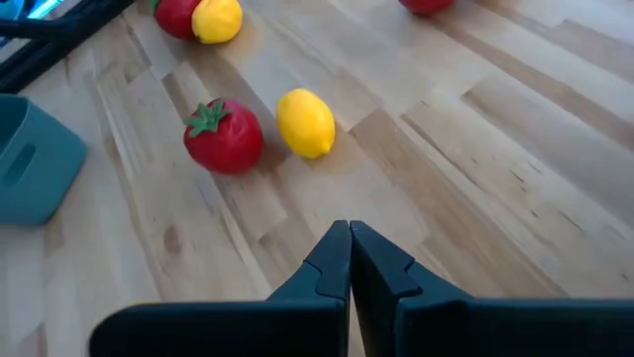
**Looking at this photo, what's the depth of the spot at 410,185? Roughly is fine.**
Roughly 10 in.

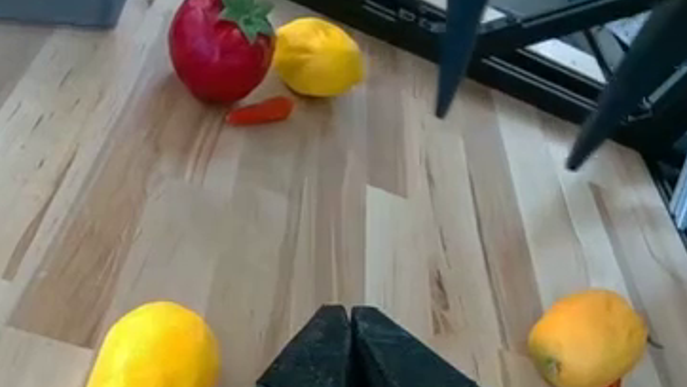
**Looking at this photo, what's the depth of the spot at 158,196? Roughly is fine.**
Roughly 13 in.

